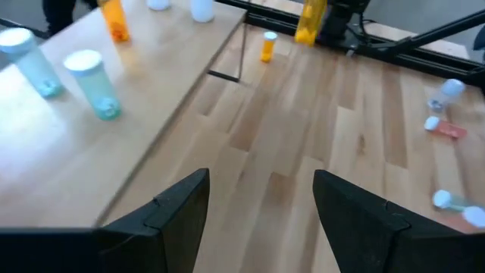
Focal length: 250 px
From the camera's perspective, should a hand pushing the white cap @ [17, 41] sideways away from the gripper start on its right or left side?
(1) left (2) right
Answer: 2
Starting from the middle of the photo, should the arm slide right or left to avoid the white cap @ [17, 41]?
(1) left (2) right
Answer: 2
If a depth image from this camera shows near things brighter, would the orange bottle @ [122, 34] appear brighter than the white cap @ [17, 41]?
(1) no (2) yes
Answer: 1
